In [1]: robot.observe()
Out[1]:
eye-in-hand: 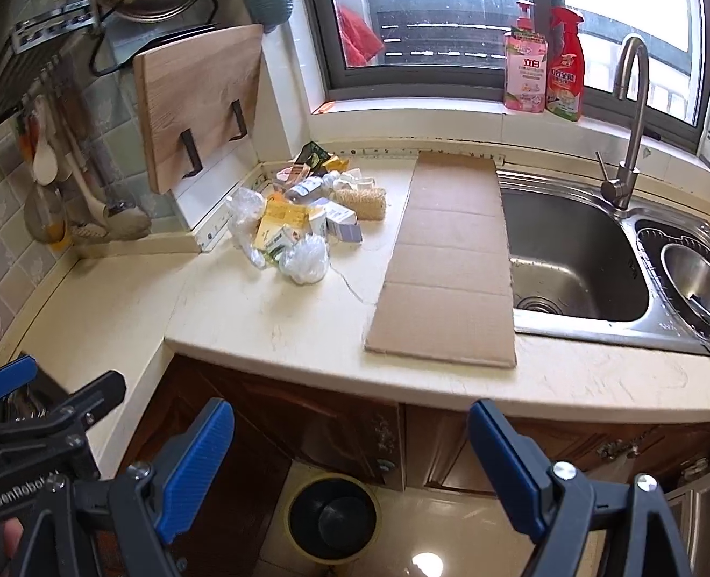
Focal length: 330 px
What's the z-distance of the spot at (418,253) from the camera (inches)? 17.4 inches
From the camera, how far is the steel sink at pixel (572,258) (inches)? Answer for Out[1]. 24.2 inches
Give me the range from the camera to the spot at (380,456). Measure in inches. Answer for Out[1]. 21.6 inches
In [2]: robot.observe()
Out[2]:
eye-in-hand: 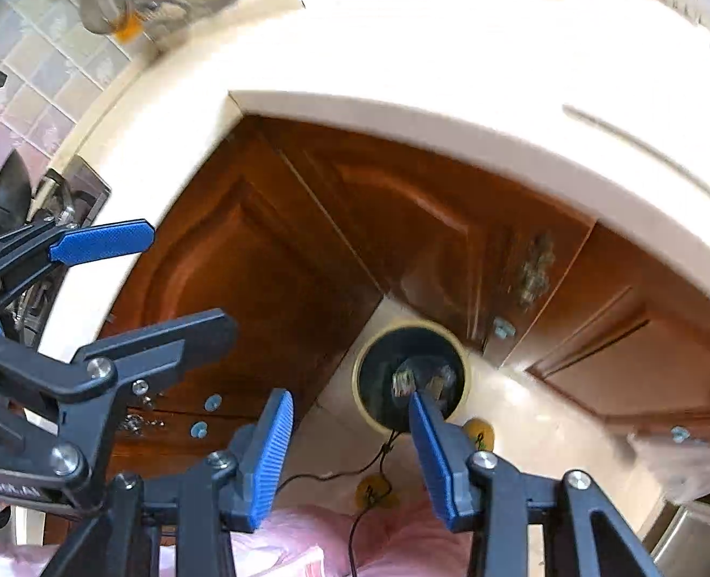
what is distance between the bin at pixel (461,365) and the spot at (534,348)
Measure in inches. 7.3 inches
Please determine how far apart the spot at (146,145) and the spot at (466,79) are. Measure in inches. 12.9 inches
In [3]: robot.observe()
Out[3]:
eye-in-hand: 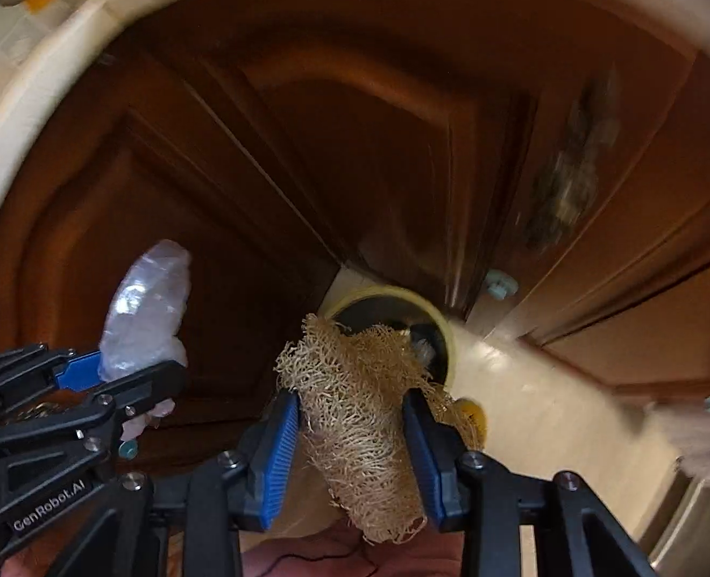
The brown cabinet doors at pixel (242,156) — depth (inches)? 14.2 inches
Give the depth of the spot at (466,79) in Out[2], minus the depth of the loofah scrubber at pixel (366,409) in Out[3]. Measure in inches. 2.3 inches
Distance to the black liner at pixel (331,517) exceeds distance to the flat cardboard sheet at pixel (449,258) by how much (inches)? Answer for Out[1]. 15.4 inches
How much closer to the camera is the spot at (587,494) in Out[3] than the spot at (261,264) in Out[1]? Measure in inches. 16.7 inches
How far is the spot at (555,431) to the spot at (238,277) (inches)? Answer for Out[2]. 30.4 inches
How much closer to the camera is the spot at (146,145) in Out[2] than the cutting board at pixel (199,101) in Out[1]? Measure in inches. 4.6 inches
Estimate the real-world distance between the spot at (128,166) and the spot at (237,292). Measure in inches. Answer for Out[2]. 9.1 inches
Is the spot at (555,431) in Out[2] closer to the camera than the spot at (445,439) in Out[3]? nope
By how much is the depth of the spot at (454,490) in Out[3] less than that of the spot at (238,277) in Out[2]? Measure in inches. 14.5 inches
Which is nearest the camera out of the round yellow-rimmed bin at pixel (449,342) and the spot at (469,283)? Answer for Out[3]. the spot at (469,283)
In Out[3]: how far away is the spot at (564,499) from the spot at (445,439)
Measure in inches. 1.6 inches
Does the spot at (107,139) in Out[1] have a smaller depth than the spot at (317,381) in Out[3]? nope
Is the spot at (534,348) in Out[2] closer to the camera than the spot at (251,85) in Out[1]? yep
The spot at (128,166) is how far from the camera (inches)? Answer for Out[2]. 11.5 inches
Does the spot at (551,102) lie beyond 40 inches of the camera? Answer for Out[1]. nope
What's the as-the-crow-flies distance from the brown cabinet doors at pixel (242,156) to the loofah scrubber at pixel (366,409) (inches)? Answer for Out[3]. 13.8 inches
